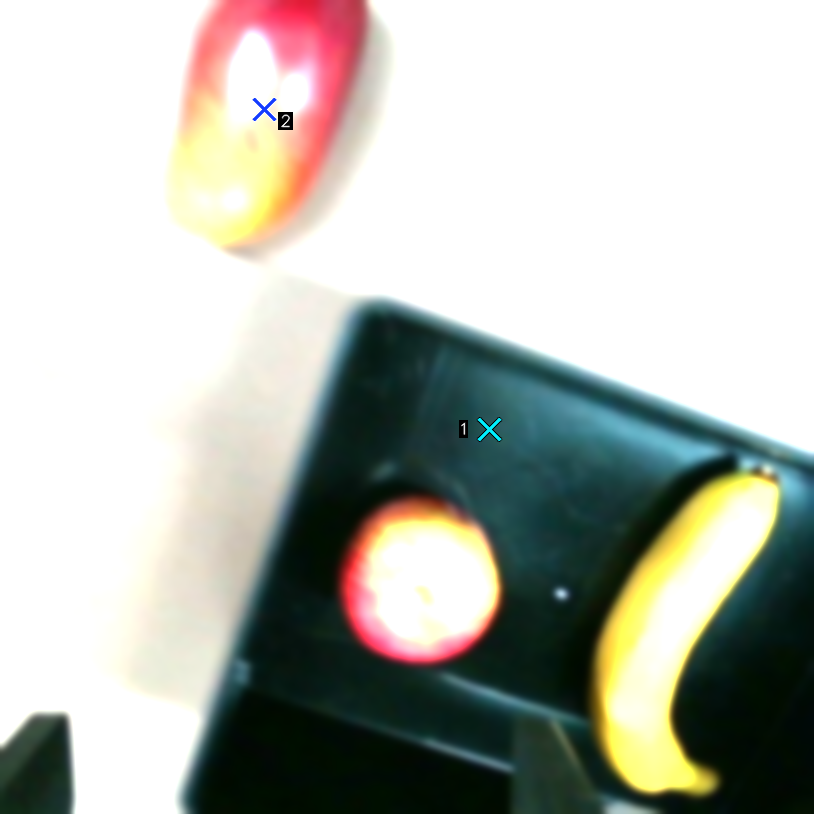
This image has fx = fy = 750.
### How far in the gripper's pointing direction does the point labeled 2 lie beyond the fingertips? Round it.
Roughly 6 inches.

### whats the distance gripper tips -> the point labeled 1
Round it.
Roughly 10 inches.

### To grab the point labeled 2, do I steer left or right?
Left.

